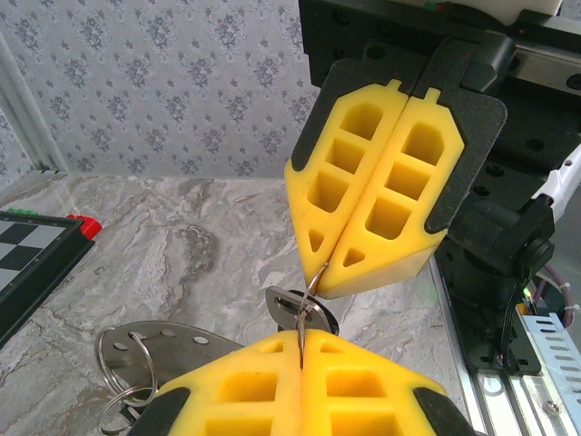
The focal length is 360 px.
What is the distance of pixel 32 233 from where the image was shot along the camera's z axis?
0.474 metres

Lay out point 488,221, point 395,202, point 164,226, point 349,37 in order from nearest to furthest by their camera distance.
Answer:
point 395,202
point 349,37
point 488,221
point 164,226

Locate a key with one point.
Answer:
(285, 302)

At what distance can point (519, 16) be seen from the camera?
104mm

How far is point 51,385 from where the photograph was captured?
1.157ft

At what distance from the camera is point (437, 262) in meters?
0.464

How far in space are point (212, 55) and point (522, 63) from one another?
0.574 m

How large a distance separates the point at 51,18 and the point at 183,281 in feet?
1.648

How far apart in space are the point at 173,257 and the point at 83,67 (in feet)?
1.341

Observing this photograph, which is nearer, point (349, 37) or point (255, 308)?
point (349, 37)

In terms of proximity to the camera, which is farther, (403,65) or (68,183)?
(68,183)

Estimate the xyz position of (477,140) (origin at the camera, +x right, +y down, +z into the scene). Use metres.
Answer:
(0.050, -0.021, 0.097)

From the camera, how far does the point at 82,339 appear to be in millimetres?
393

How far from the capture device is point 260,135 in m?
0.677

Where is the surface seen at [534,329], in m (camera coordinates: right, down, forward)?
(0.264, 0.122, 0.389)

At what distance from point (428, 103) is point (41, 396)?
1.408 feet

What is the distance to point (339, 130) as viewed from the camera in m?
0.108

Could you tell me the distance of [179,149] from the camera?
713 millimetres
